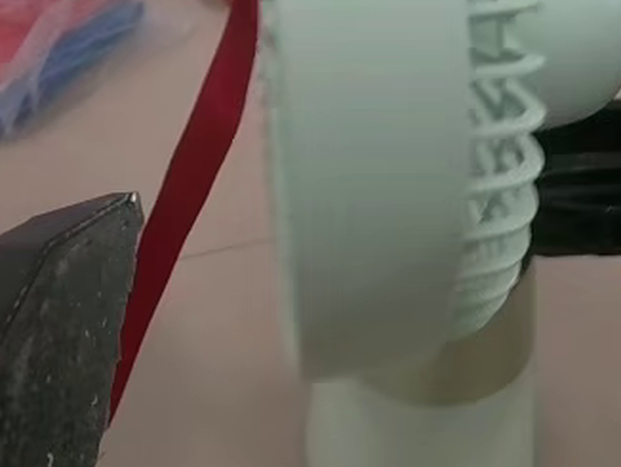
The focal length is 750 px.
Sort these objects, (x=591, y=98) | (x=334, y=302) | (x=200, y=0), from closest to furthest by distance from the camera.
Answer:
1. (x=334, y=302)
2. (x=591, y=98)
3. (x=200, y=0)

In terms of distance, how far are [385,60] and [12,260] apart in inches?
1.75

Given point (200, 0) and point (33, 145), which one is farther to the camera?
point (200, 0)

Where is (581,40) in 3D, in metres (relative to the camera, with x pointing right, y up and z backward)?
(0.052, 0.037, -0.138)

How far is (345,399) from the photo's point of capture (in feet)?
0.745

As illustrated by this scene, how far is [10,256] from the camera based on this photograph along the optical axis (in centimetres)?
7.6

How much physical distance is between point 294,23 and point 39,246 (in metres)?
0.036

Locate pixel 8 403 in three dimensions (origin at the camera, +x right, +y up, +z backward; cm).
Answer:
(-2.5, -1.4, -6.5)

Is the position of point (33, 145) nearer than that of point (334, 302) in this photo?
No

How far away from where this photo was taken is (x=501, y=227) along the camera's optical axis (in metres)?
0.104

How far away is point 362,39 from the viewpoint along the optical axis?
3.24 inches

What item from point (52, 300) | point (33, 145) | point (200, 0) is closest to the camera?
point (52, 300)

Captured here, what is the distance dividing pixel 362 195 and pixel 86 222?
0.032 meters

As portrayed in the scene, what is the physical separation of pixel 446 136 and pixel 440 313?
2.7cm

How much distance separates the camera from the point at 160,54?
1.573 feet

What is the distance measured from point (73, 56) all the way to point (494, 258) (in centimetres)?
36.8

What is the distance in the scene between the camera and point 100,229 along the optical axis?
9.0 cm

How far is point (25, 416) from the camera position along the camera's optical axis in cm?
6.8

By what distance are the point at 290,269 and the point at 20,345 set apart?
1.37 inches

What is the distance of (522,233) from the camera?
0.115 metres

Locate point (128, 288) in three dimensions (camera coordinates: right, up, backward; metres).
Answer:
(-0.023, -0.007, -0.099)

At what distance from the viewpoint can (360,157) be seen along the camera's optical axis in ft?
0.282

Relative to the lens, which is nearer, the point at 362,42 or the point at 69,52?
the point at 362,42
